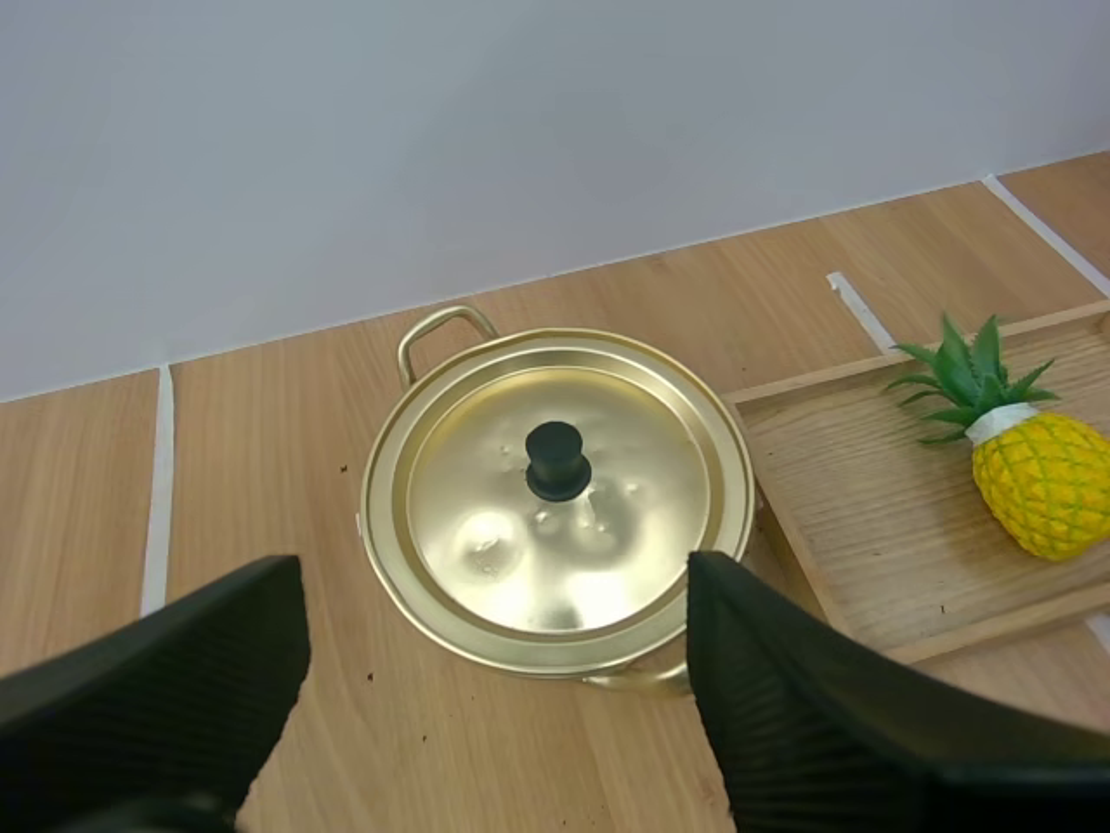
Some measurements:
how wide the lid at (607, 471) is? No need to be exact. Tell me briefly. 7 inches wide.
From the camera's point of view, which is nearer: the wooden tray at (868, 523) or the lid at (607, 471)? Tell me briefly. The lid is closer.
